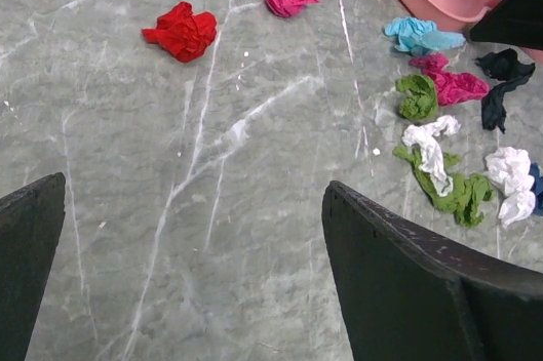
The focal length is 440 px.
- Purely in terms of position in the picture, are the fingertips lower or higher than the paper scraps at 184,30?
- lower
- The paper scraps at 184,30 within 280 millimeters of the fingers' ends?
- yes
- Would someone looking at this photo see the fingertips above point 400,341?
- yes
